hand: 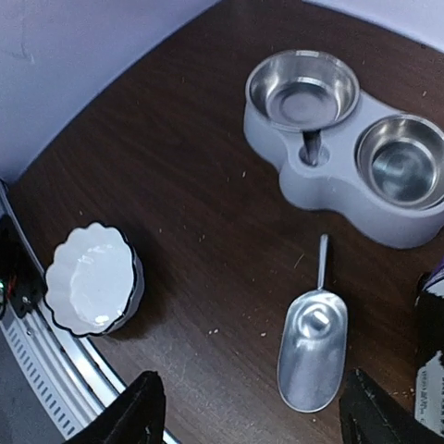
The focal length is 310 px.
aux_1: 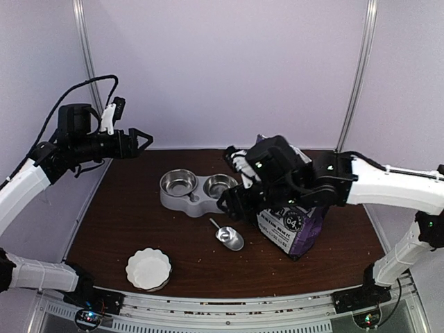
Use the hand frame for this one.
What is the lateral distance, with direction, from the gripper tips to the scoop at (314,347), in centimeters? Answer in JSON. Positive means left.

{"left_cm": -5.8}

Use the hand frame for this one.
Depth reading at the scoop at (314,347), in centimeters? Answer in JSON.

{"value_cm": 26.0}

